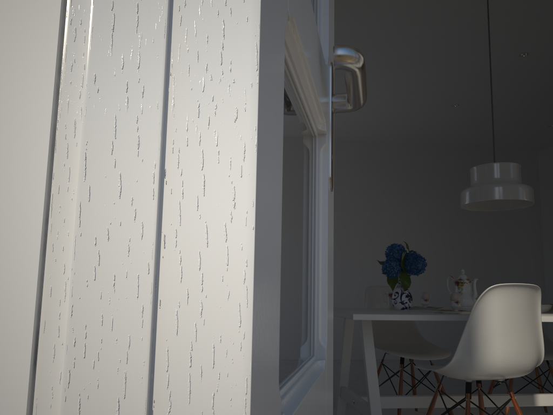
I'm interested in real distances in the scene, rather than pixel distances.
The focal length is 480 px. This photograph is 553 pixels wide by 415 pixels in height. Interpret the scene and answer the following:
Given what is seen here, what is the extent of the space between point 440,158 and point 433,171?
0.65ft

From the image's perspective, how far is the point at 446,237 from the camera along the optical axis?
5788mm

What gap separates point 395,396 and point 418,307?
1.79 ft

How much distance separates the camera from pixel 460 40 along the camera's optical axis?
3.46 metres

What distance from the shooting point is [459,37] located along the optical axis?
11.2ft

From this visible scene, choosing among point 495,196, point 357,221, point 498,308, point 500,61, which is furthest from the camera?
point 357,221

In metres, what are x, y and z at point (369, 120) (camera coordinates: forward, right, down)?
(5.10, 0.99, -1.13)

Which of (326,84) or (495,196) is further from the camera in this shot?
(495,196)

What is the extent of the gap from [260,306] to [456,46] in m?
3.78

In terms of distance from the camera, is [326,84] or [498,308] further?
[498,308]

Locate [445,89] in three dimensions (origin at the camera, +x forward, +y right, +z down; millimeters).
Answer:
(4306, 1518, -1225)

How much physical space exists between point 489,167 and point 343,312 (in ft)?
3.86

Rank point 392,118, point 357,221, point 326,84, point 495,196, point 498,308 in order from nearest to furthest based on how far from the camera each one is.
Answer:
point 326,84
point 498,308
point 495,196
point 392,118
point 357,221

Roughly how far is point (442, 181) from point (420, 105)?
1491 mm

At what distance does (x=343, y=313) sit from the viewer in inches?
87.1

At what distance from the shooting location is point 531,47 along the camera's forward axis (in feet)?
11.6

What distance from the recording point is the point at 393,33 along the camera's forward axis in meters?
3.39

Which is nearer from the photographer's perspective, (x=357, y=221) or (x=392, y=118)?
(x=392, y=118)

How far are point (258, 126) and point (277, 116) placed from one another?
0.06 metres

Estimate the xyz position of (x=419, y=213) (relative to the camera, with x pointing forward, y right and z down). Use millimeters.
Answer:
(5779, 1732, -158)

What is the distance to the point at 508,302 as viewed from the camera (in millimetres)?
1891

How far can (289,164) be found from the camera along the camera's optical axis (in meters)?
5.63

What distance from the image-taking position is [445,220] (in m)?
5.81
